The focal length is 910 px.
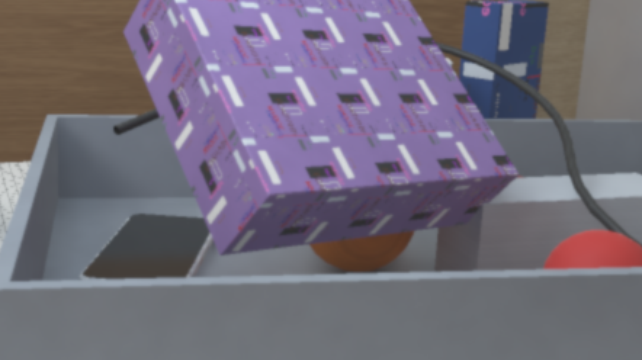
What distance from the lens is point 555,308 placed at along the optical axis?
458mm

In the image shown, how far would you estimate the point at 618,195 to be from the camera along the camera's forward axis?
2.077 ft

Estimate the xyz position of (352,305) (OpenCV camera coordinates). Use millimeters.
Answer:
(15, 59, 433)

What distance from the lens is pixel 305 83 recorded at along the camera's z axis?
521 millimetres

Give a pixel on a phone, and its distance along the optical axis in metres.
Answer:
(153, 248), 0.646 metres

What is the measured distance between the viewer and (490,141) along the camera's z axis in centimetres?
58.4

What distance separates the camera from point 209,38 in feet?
1.64

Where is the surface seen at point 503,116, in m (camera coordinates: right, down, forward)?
(0.185, -0.065, 0.937)

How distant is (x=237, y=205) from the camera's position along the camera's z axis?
1.546 feet

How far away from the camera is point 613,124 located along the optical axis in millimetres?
880

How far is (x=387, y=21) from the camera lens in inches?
23.97
